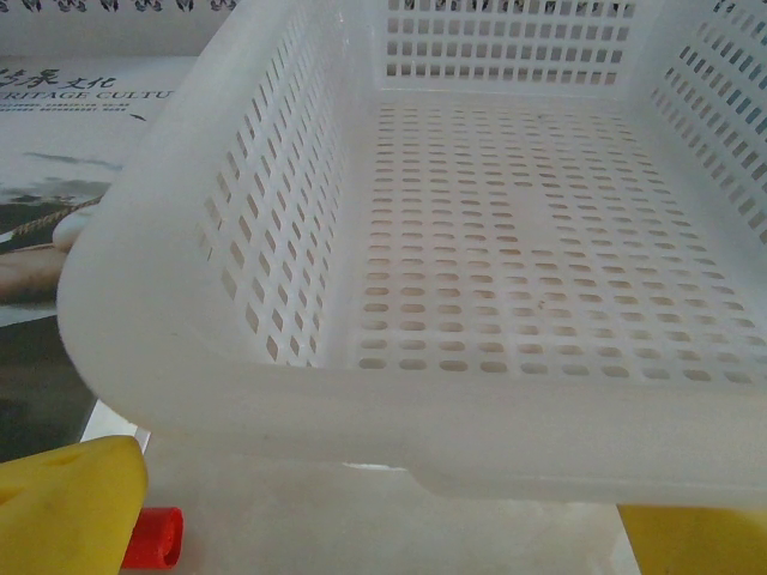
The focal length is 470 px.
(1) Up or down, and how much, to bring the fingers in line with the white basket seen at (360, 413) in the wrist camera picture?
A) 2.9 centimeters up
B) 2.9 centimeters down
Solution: A
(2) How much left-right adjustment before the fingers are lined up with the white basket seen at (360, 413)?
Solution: 0.3 centimeters to the left
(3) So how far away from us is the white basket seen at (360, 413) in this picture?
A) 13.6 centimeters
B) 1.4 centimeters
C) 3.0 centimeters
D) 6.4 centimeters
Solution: D
